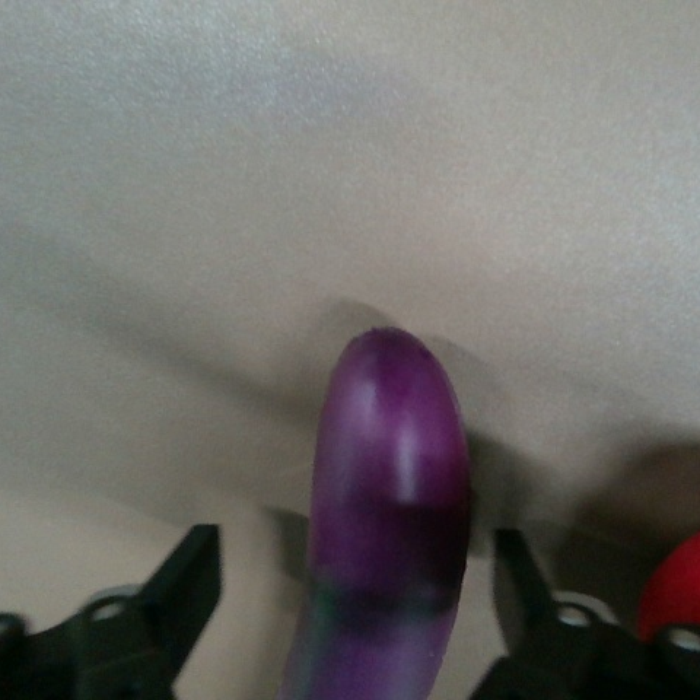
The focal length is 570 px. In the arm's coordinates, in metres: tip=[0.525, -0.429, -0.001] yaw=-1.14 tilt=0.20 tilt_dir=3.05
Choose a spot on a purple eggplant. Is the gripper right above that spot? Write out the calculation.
Purple eggplant: at (391, 483)
Spot straight below the gripper: (357, 570)
Error right in the picture: about 0.014 m
Error up in the picture: about 0.044 m
Picture right, in the arm's axes = (cos(yaw), sin(yaw)) = (cos(-1.14), sin(-1.14)) = (0.418, -0.909)
Picture up, in the arm's axes = (-sin(yaw), cos(yaw)) = (0.909, 0.418)
Move = error right * picture right + error up * picture up = 0.014 * (0.418, -0.909) + 0.044 * (0.909, 0.418) = (0.046, 0.006) m
New position = tip + move = (0.525, -0.429) + (0.046, 0.006) = (0.571, -0.423) m
Distance to move = sqrt(0.046^2 + 0.006^2) = 0.046 m
Lined up (within 0.02 m)? 0.046 >= 0.02, so no
